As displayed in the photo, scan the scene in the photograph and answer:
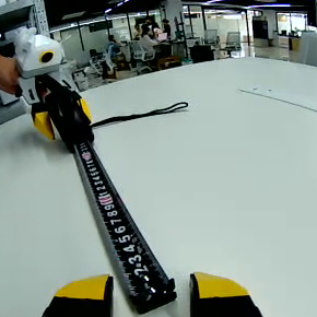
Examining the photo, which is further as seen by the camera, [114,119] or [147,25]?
[147,25]

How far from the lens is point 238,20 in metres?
5.336

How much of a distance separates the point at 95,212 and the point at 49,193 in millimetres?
73

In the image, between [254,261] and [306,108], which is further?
[306,108]

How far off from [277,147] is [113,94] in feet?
1.509

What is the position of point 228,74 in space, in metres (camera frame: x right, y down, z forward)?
(0.214, -0.255, 0.647)

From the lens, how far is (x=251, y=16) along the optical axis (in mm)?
5229

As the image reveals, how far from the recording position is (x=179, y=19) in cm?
520.9

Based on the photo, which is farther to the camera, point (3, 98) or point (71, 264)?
point (3, 98)

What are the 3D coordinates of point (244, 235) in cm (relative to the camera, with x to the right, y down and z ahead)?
(6.2, 5.5, 15.2)

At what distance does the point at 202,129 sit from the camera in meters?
0.317

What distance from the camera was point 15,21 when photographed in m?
1.070

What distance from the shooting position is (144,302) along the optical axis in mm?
108

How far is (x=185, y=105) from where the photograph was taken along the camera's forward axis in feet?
1.333

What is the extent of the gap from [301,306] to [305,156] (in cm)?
17.6

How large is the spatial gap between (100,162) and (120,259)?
5.49 inches

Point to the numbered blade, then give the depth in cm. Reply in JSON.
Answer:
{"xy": [111, 213], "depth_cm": 17.7}

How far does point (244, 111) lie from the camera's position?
36.0cm
